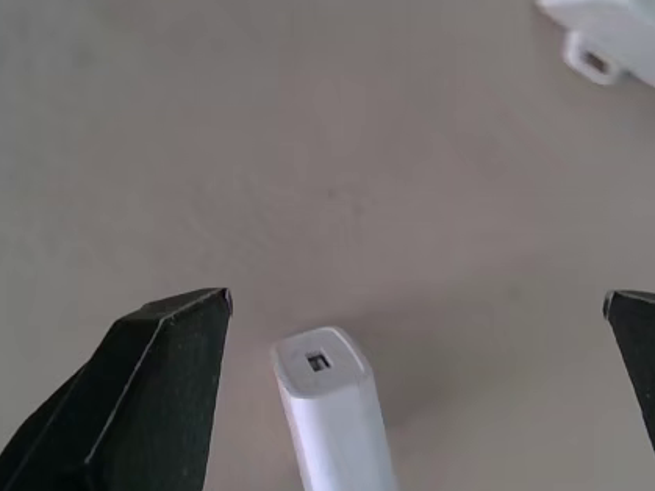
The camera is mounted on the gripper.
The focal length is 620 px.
Need depth of the point at [343, 466] from the camera. 16.8 centimeters
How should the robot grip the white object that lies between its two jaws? Gently, by its long sides
Please tell me the depth of the spot at [333, 432] as seen from the camera. 16.5 centimeters
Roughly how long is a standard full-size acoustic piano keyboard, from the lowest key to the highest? About 1.2 metres
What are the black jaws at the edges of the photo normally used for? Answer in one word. Gripping
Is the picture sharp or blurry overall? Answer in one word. Blurry
